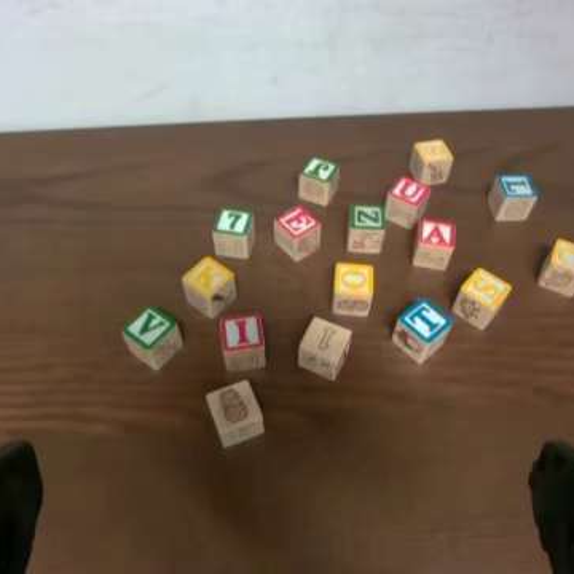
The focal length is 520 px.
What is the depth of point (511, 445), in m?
0.36
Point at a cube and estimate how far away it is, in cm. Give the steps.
Position in the image: (424, 321)
Edges: (404, 350), (439, 308)
Apparent size = √((439 − 404)² + (350 − 308)²) = 55 px
Physical size ≈ 4.0 cm
Depth = focal length × physical size / apparent size = 520 × 4.0 / 55 = 37.8 cm
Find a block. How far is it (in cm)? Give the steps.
Position in the image: (152, 335)
Edges: (134, 316), (173, 356)
Apparent size = √((173 − 134)² + (356 − 316)²) = 56 px
Physical size ≈ 4.2 cm
Depth = focal length × physical size / apparent size = 520 × 4.2 / 56 = 39.0 cm
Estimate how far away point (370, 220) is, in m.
0.44
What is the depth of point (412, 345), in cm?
38.7
